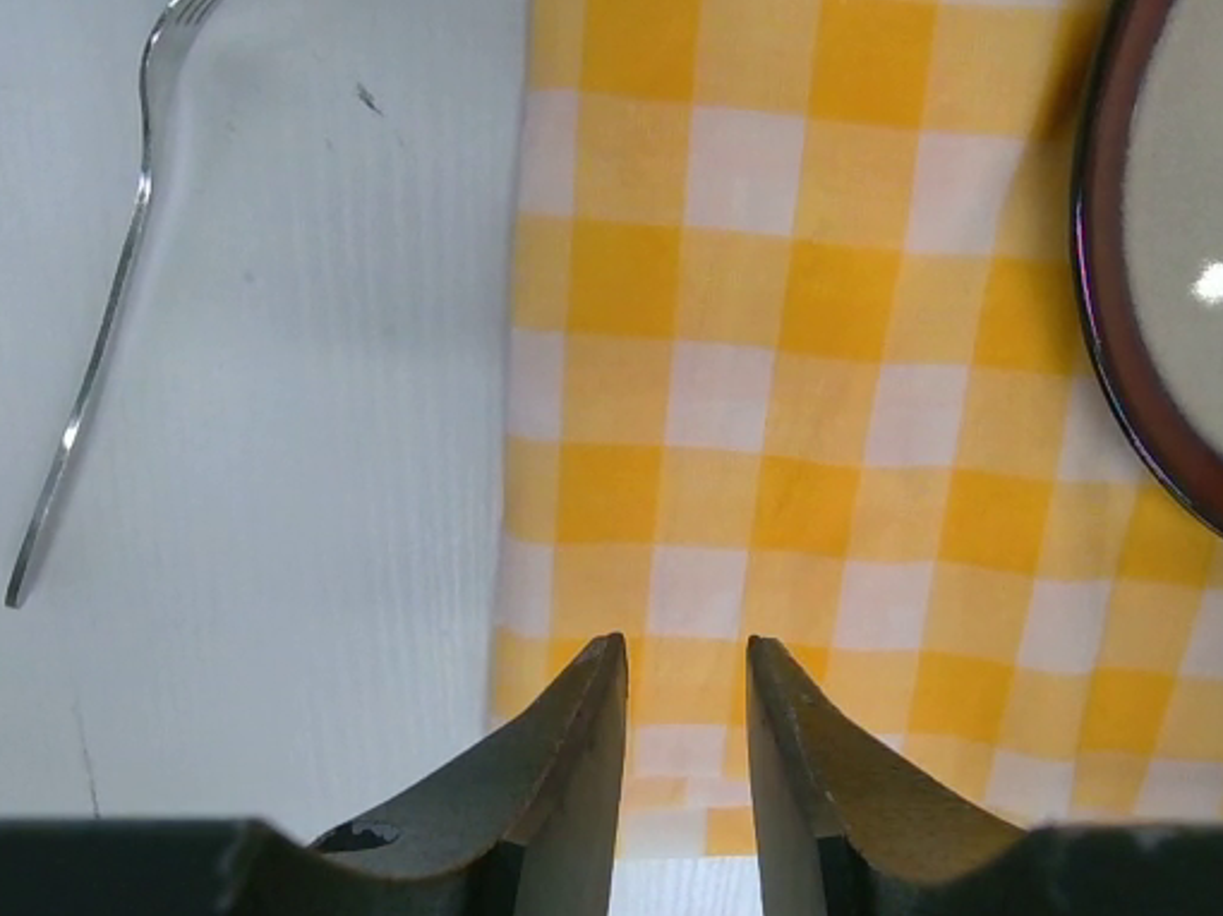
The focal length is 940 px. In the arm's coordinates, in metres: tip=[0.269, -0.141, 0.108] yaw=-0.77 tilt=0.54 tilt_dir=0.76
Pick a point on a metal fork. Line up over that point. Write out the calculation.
Metal fork: at (178, 22)
Where the gripper would land: (678, 495)
Error right in the picture ≈ -0.106 m
Error up in the picture ≈ 0.105 m
Picture right, in the arm's axes = (cos(yaw), sin(yaw)) = (cos(-0.77), sin(-0.77)) = (0.718, -0.696)
Picture up, in the arm's axes = (-sin(yaw), cos(yaw)) = (0.696, 0.718)
Move = error right × picture right + error up × picture up = -0.106 × (0.718, -0.696) + 0.105 × (0.696, 0.718) = (-0.003, 0.149) m
New position = tip + move = (0.269, -0.141) + (-0.003, 0.149) = (0.266, 0.008) m
Distance to move = √((-0.003)² + 0.149²) = 0.149 m
Lined up to begin with (within 0.02 m)? 0.149 ≥ 0.02, so no
